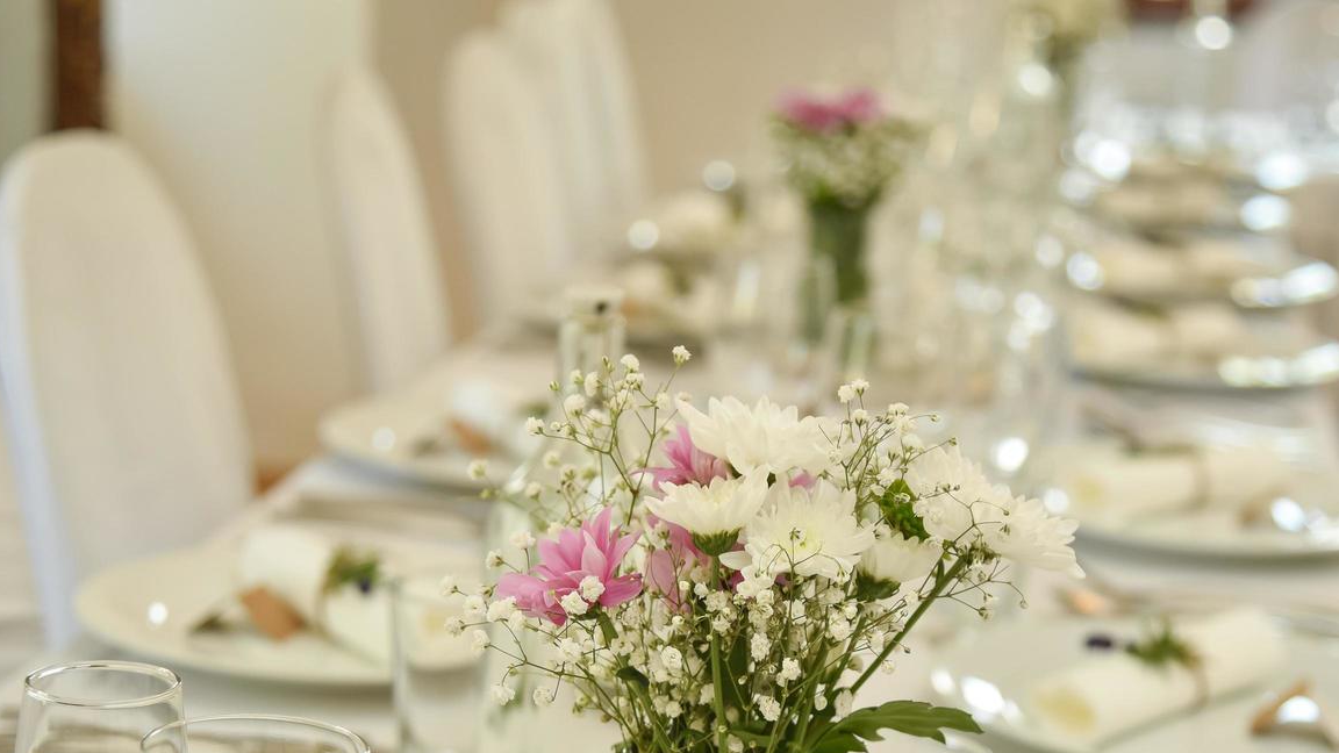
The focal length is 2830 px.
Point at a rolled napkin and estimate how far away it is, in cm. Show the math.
Position in the image: (1164, 685)
Opposite edges: (1037, 715), (1281, 638)
Size in the image = √((1281 - 1037)² + (715 - 638)²) = 256 px
Actual size ≈ 13.2 cm
Distance from the camera = focal length · actual size / size in the image = 2830 · 13.2 / 256 = 145.9 cm
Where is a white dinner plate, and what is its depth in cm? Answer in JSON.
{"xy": [1217, 729], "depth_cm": 147.5}
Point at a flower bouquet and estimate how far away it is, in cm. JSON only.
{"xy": [735, 655], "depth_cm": 102.9}
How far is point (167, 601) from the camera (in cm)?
150.0
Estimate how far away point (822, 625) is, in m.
1.019
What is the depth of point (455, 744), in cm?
132.6
